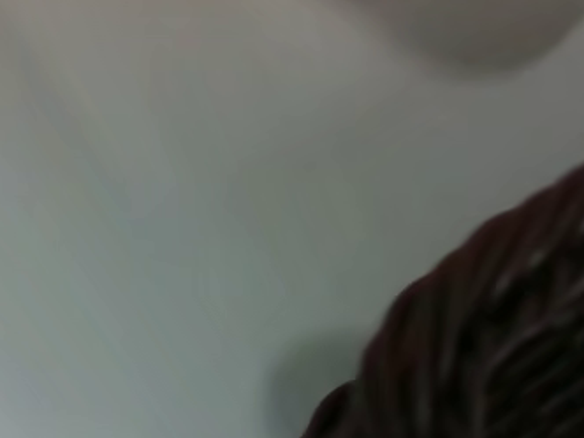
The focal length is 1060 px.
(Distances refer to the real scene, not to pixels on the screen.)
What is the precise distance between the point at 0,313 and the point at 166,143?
62 millimetres

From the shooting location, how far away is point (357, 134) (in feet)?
0.963

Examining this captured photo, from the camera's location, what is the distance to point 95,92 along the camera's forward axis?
0.278m

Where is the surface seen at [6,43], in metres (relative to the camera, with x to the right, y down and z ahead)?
(-0.073, -0.045, 0.274)

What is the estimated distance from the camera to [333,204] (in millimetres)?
287

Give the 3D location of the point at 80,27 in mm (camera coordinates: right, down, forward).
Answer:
(-56, -50, 282)

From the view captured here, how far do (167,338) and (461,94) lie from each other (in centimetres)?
10.9

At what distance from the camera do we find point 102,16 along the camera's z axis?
0.285 m

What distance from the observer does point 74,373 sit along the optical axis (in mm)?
264

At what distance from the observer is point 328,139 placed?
0.956ft

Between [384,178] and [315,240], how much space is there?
2.7 cm

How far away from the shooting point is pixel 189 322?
0.877 feet

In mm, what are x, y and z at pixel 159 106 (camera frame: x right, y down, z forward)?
(-35, -30, 284)

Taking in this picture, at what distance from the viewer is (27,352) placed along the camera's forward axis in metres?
0.261

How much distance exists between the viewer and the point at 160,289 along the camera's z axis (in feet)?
0.875
